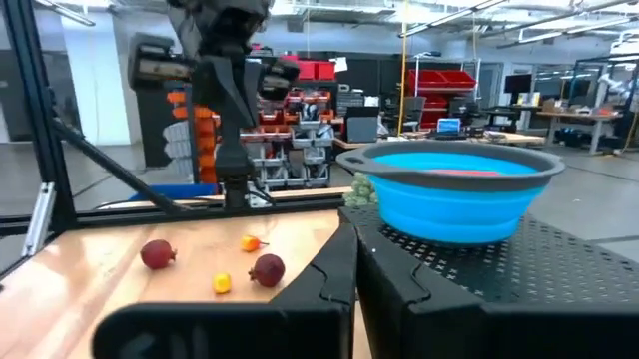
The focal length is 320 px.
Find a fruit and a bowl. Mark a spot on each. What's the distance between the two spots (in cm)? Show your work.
Fruit: pixel (267, 270), depth ≈ 47.9 cm
Bowl: pixel (457, 187), depth ≈ 26.0 cm
Difference across the image ≈ 22.8 cm
Depth difference = 47.9 - 26.0 = 21.9 cm
Total distance = √(difference across the image² + depth difference²) = √(22.8² + 21.9²) = 31.6 cm
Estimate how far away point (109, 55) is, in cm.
504.3
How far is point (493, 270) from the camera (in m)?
0.27
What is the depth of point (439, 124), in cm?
286.6
